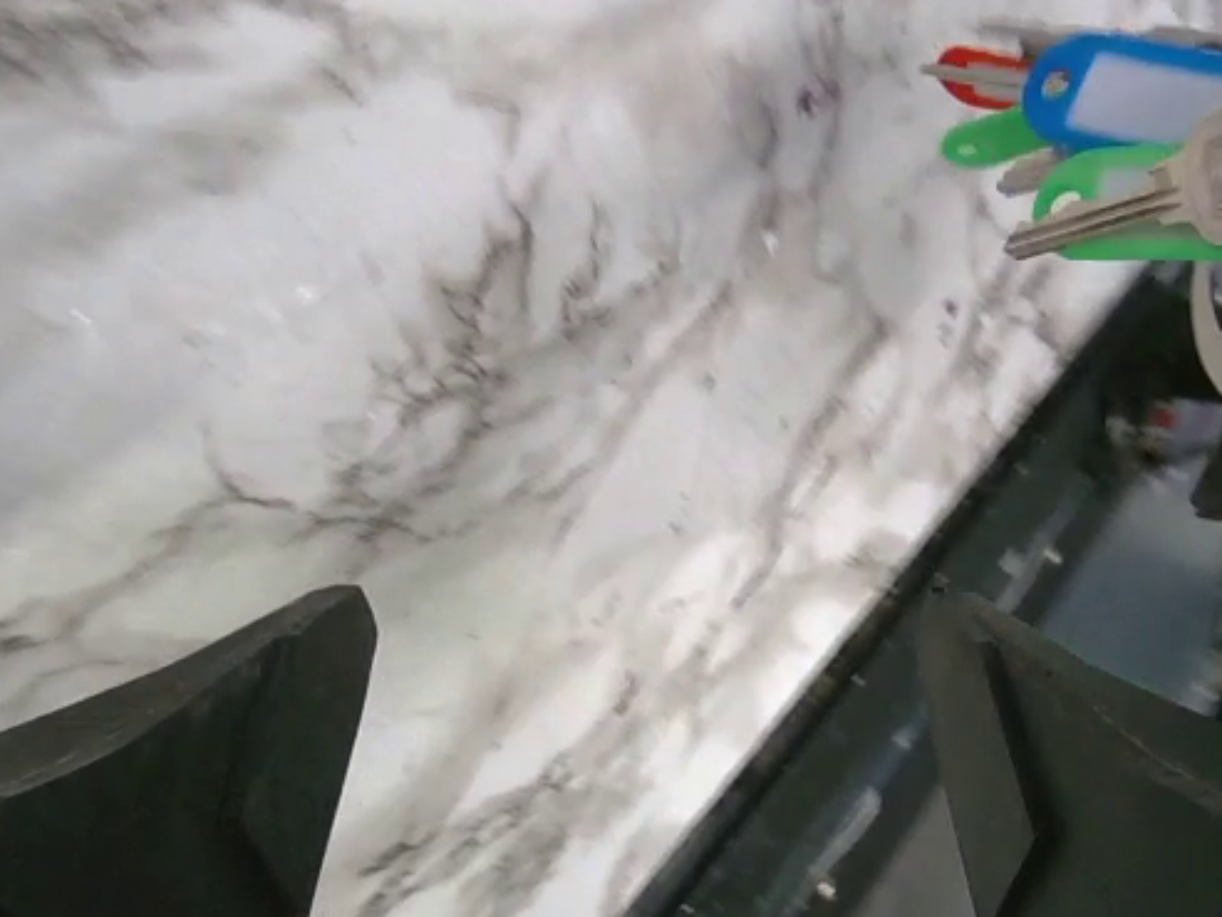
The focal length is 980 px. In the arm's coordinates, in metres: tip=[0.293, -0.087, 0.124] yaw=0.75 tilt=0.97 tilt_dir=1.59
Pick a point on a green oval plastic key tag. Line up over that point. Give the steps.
Green oval plastic key tag: pixel (1178, 249)
Spot straight below the gripper: (339, 503)
Error right in the image ≈ 0.089 m
Error up in the image ≈ 0.056 m
Image right, in the arm's axes = (cos(yaw), sin(yaw)) = (cos(0.75), sin(0.75)) = (0.732, 0.682)
Image up, in the arm's axes = (-sin(yaw), cos(yaw)) = (-0.682, 0.732)
Move = error right × image right + error up × image up = 0.089 × (0.732, 0.682) + 0.056 × (-0.682, 0.732) = (0.027, 0.102) m
Goal = tip + move = (0.293, -0.087) + (0.027, 0.102) = (0.320, 0.015) m
Length of the move = √(0.027² + 0.102²) = 0.106 m
Lined up already (within 0.02 m)? 0.106 ≥ 0.02, so no
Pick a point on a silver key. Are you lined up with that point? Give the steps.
Silver key: pixel (1210, 187)
Spot straight below the gripper: (339, 503)
Error right in the image ≈ 0.086 m
Error up in the image ≈ 0.066 m
Image right, in the arm's axes = (cos(yaw), sin(yaw)) = (cos(0.75), sin(0.75)) = (0.732, 0.682)
Image up, in the arm's axes = (-sin(yaw), cos(yaw)) = (-0.682, 0.732)
Move = error right × image right + error up × image up = 0.086 × (0.732, 0.682) + 0.066 × (-0.682, 0.732) = (0.018, 0.107) m
Goal = tip + move = (0.293, -0.087) + (0.018, 0.107) = (0.311, 0.020) m
Length of the move = √(0.018² + 0.107²) = 0.109 m
Lined up (within 0.02 m)? 0.109 ≥ 0.02, so no
